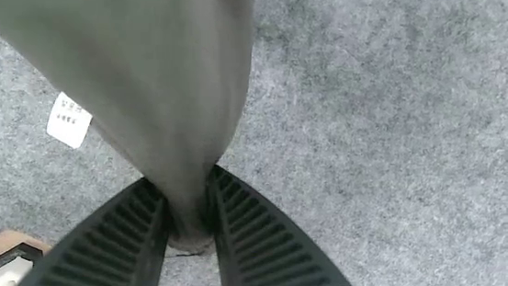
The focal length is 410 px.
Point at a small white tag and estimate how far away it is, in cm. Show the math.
Location: (68, 124)
Edges: (52, 111), (86, 130)
Span in pixels = sqrt((86 - 52)**2 + (130 - 111)**2) = 39 px
Physical span ~ 2.2 cm
Depth = focal length * physical span / span in pixels = 410 * 2.2 / 39 = 23.1 cm
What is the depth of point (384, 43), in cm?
24.2
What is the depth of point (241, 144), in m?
0.249
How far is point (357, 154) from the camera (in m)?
0.259
